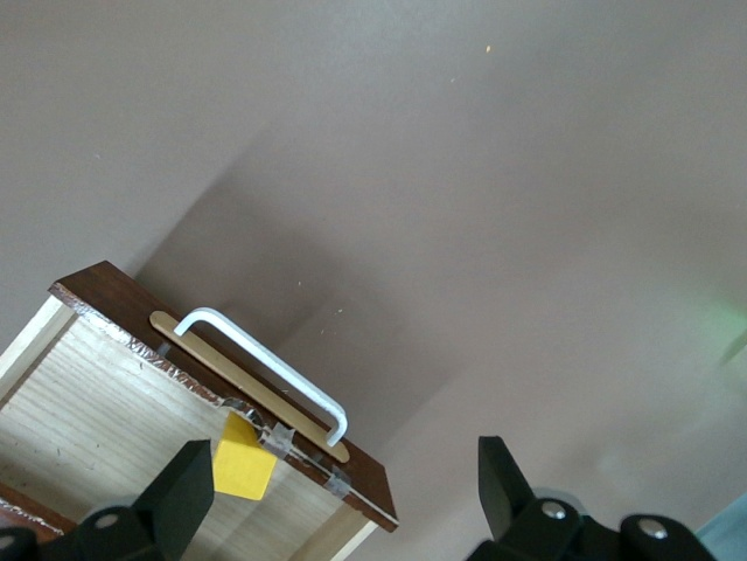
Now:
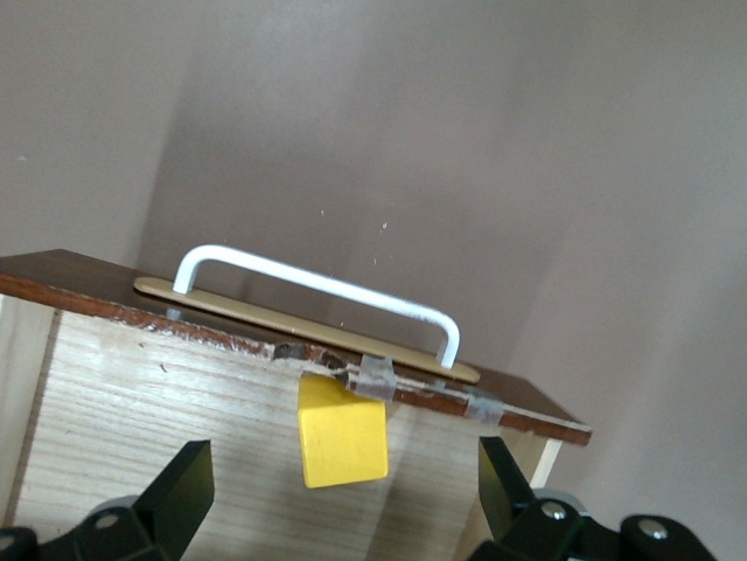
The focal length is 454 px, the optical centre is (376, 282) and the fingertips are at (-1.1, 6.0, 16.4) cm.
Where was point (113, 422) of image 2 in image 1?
[90, 388]
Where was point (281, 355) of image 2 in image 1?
[225, 404]
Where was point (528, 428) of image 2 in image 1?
[359, 508]
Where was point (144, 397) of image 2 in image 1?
[118, 380]
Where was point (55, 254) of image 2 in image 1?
[102, 268]
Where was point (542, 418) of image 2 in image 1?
[371, 505]
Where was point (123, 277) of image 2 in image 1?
[144, 306]
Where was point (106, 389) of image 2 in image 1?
[95, 365]
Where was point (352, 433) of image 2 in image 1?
[249, 465]
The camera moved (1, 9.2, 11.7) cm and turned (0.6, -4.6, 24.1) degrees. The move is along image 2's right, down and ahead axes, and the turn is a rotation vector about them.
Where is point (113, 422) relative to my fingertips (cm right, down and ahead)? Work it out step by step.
In image 1: (90, 388)
Lens distortion: small
Without the rotation = (90, 388) rotated by (-0.6, 4.6, -24.1) degrees = (202, 485)
Parallax in x = 202 - 113 = 89 px
Pixels from centre = 202 - 376 = -174 px
Depth = (focal length * move right - pixels from centre * move ahead) / parallax = (454 * 1 - (-174) * 11.7) / 89 = (454 - (-2035.8)) / 89 = 2489.8 / 89 = 28.0 cm
Right of the camera ~ -16.4 cm
Down from the camera ~ 8.8 cm
From the fingertips = (right, down, depth) - fingertips = (-16.4, 8.8, 28.0) - (-1.1, 6.0, 16.4) = (-15.3, 2.8, 11.6) cm
Between the fingers? no
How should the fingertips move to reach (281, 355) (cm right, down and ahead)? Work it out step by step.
In image 1: (225, 404)
Lens distortion: small
Without the rotation = (225, 404) rotated by (-0.6, 4.6, -24.1) degrees = (325, 450)
Parallax in y = 450 - 355 = 95 px
Pixels from centre = 450 - 282 = 168 px
Depth = (focal length * move down - pixels from centre * move ahead) / parallax = (454 * 9.2 - 168 * 11.7) / 95 = (4176.8 - 1965.6) / 95 = 2211.2 / 95 = 23.3 cm
Right of the camera = (x - centre x) * depth / focal length = (281 - 376) * 23.3 / 454 = -4.9 cm
Down from the camera = (y - centre y) * depth / focal length = (355 - 282) * 23.3 / 454 = 3.7 cm
From the fingertips = (right, down, depth) - fingertips = (-4.9, 3.7, 23.3) - (-1.1, 6.0, 16.4) = (-3.8, -2.3, 6.9) cm
Between the fingers? no
